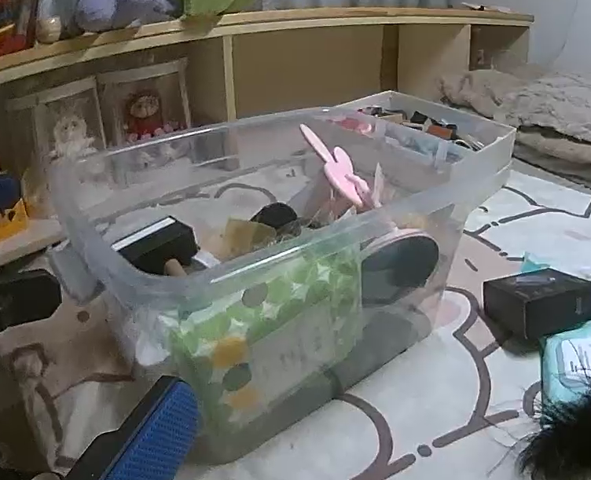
1. how far away is the spot at pixel column 211, row 5 from the camera in this shot
(in centimeters) No need to be exact.
71
2. What's the depth to the spot at pixel column 483, row 20 in centimeters? No need to be exact.
115
3. Does the spot at pixel column 481, row 204 lie farther from the camera than the spot at pixel column 375, row 313? Reply YES or NO.
YES
4. Can you tell how far the spot at pixel column 69, row 354 is from the camera in centimeters? No need to be exact.
51
5. What's the 3D distance the spot at pixel column 375, row 313 to the spot at pixel column 69, row 354 in centimeters? No need to be exact.
35
6. Depth estimate for the spot at pixel column 323, row 91, please. (in centimeters) No need to be exact.
125
7. What's the spatial distance between the spot at pixel column 483, row 20 and the spot at pixel column 323, row 91 in centimeters? No need to be exact.
48
